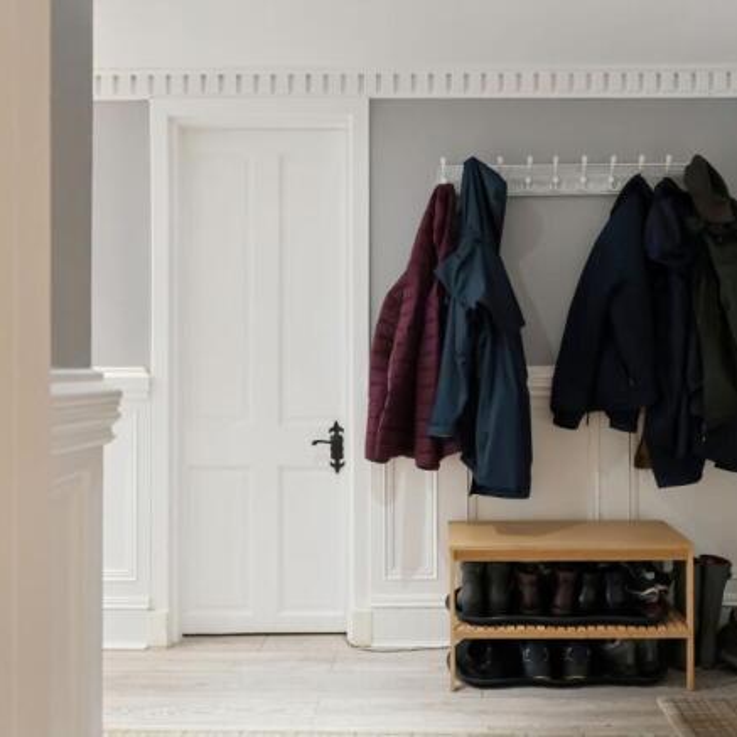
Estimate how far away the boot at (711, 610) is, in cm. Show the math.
Edges: (713, 555), (713, 666)
True span ≈ 41.7 cm
Apparent span = 666 - 555 = 111 px
Focal length ≈ 740 px
Distance = focal length × true span / apparent span = 740 × 41.7 / 111 = 278.0 cm
